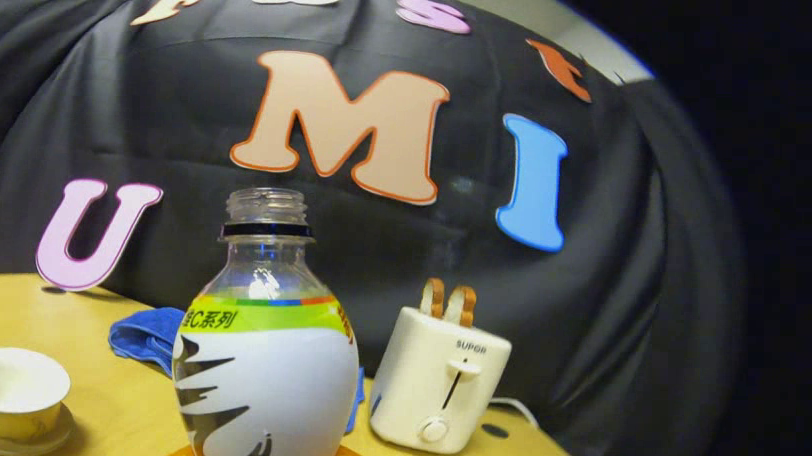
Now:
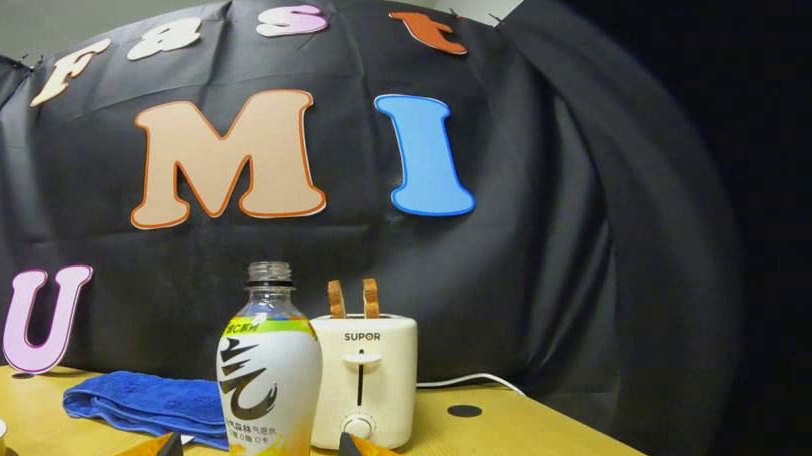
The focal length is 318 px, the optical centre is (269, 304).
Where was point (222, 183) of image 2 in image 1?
[339, 145]
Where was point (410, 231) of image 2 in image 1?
[501, 250]
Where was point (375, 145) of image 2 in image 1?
[494, 159]
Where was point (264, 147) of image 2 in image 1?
[391, 125]
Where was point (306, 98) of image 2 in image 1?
[442, 92]
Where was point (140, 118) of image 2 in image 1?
[264, 57]
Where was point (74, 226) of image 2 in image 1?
[154, 145]
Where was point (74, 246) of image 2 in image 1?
[148, 165]
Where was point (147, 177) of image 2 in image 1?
[259, 116]
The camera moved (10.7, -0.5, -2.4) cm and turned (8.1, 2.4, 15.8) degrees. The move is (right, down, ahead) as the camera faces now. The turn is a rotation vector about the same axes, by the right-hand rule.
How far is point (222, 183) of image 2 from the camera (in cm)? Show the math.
Same point in image 1: (339, 145)
Lens distortion: too large to triangulate
Depth by eye ≈ 53.6 cm
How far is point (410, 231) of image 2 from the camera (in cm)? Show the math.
Same point in image 1: (501, 250)
Lens distortion: too large to triangulate
Depth by eye ≈ 49.0 cm
